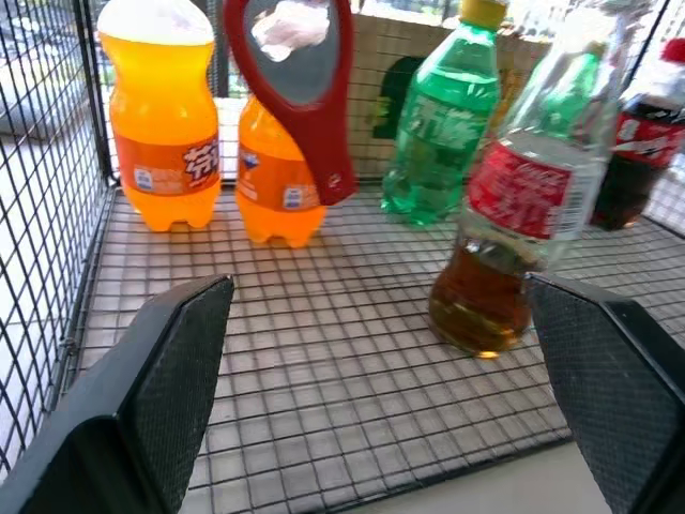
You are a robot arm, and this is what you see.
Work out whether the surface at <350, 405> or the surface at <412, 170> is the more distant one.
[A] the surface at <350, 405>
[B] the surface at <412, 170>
B
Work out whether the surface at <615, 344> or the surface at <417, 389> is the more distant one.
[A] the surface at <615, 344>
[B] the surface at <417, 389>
B
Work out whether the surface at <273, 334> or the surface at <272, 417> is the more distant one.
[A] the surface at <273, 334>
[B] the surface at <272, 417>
A
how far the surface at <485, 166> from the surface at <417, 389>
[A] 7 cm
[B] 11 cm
B
